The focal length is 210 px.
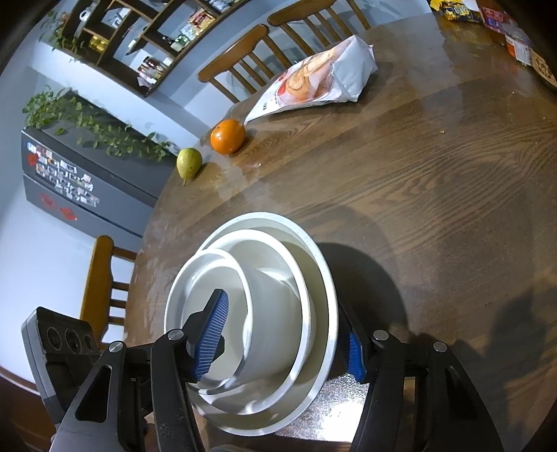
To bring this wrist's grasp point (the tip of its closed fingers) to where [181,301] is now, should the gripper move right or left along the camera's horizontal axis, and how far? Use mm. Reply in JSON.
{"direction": "left", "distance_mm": 64}

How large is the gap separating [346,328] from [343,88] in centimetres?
21.1

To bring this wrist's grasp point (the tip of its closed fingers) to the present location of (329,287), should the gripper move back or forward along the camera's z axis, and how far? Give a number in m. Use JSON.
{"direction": "back", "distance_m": 0.040}

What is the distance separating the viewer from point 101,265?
51.0 centimetres

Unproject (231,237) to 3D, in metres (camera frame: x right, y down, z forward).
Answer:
(-0.027, 0.000, 0.130)

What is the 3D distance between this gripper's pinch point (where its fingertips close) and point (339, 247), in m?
0.06

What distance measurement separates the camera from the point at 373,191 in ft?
0.48

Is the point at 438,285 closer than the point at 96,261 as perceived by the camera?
Yes

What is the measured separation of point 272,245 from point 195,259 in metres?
0.05

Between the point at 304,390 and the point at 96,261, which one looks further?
the point at 96,261

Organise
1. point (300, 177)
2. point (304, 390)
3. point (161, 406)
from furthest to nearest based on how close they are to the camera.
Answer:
1. point (300, 177)
2. point (304, 390)
3. point (161, 406)

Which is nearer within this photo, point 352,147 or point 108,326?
point 352,147

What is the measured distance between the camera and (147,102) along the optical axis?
0.86m

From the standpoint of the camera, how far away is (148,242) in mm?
457

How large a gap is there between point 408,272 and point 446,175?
0.07m

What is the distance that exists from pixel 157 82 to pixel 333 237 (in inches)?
50.71

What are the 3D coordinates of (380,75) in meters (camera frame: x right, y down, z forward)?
(0.129, -0.201, 0.185)

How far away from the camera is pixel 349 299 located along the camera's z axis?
12.8 centimetres

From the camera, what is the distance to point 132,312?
388 millimetres

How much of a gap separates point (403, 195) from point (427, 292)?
0.07 meters

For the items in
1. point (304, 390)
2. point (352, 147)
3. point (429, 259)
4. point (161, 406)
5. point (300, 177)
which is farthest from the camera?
point (300, 177)

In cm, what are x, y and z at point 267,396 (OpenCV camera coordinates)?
(-0.4, 8.3, 9.0)

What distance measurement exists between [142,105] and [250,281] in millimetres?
1318

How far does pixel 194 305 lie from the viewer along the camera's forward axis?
0.13 meters

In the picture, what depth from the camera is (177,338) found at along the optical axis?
7.4 cm

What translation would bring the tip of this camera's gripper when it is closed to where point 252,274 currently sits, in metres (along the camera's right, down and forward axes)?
(-0.013, -0.018, -0.024)

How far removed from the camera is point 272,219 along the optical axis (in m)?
0.12
